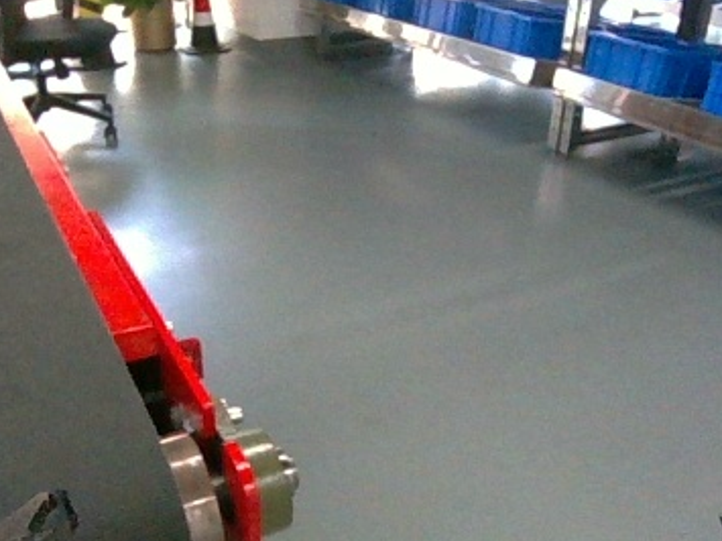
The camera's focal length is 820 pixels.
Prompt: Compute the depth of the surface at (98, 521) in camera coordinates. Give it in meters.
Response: Depth: 0.414 m.

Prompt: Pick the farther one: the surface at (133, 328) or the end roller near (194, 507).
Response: The farther one is the surface at (133, 328).

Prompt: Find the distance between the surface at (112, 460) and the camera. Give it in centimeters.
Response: Maybe 44.2 cm.

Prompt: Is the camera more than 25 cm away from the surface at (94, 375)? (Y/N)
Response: Y

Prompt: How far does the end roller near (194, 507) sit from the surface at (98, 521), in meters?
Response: It comes to 0.051 m.

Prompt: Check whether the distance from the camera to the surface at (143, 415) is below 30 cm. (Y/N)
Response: N

